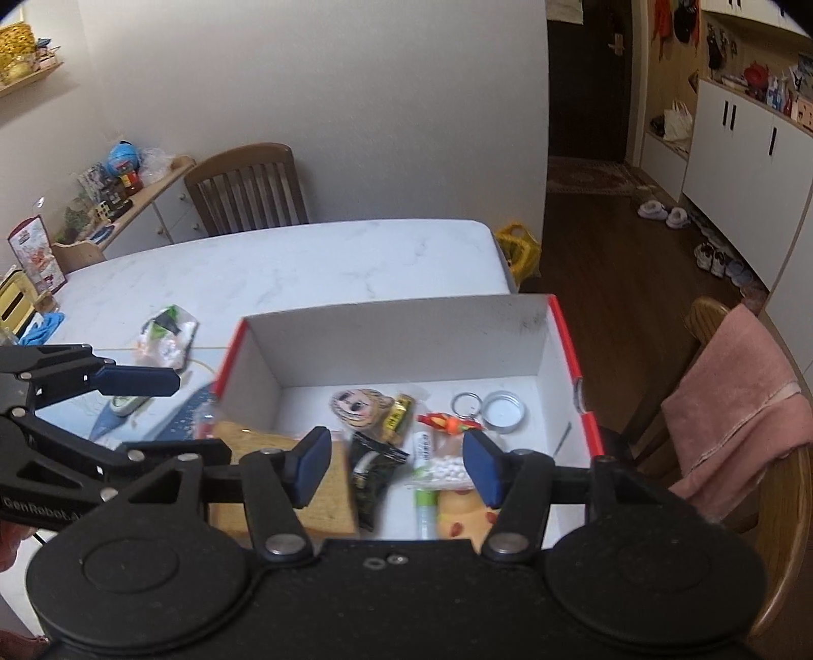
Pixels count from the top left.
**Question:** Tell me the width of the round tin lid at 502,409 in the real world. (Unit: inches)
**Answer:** 1.7 in.

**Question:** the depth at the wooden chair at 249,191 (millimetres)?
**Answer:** 1212 mm.

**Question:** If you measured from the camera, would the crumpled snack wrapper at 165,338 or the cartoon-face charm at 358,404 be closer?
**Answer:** The cartoon-face charm.

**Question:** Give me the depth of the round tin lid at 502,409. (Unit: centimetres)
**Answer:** 34.5 cm.

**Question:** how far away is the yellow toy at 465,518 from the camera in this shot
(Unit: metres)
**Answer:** 0.239 m.

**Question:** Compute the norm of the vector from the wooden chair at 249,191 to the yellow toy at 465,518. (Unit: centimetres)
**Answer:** 132.7 cm.

